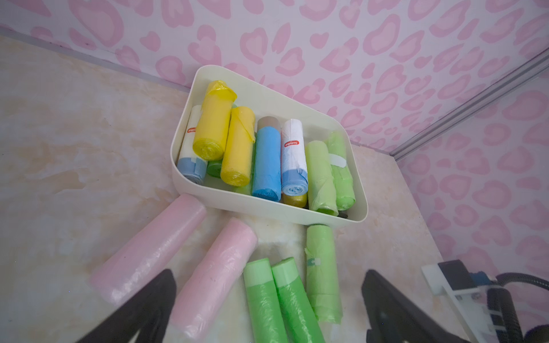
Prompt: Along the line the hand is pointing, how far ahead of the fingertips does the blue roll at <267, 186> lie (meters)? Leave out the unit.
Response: 0.180

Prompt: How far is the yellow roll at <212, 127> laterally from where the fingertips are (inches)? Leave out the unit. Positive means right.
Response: -3.3

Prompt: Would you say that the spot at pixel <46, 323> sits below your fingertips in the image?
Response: yep

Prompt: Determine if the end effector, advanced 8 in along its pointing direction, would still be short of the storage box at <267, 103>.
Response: yep

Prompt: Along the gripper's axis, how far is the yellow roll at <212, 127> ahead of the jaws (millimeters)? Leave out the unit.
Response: 218

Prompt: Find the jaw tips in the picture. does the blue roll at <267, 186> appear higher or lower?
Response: higher

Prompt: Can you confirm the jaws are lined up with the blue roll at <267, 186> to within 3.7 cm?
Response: nope

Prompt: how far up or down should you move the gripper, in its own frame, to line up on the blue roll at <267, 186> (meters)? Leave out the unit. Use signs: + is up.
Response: -0.058

